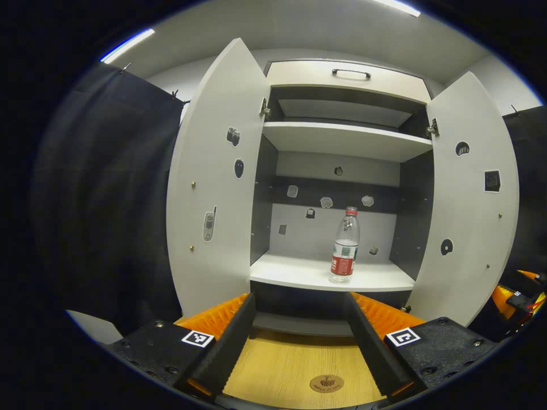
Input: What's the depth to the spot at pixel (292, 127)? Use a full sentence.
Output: The spot at pixel (292, 127) lies at roughly 0.441 m from the camera.
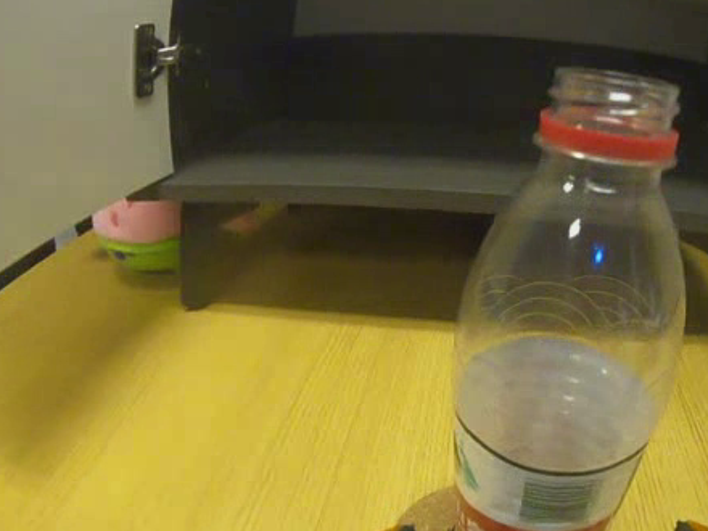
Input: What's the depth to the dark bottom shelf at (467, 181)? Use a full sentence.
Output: The dark bottom shelf at (467, 181) lies at roughly 0.323 m from the camera.
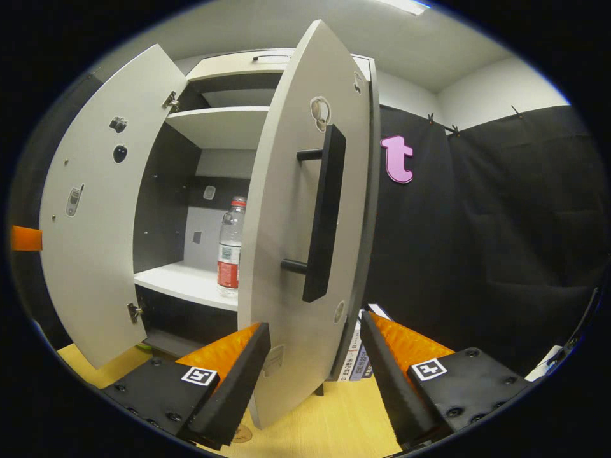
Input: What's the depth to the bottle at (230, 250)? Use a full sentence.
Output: The bottle at (230, 250) lies at roughly 0.360 m from the camera.
